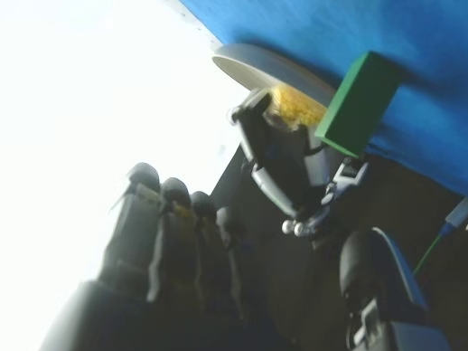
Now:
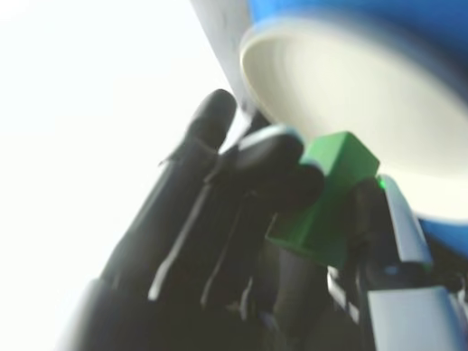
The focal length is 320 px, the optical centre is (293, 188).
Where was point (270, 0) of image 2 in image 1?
[202, 16]
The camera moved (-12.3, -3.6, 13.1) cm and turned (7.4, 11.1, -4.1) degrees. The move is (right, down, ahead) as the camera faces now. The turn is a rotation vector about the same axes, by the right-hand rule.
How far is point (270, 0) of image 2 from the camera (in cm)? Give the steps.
In image 1: (202, 16)
Lens distortion: too large to triangulate
Depth ≈ 16.3 cm
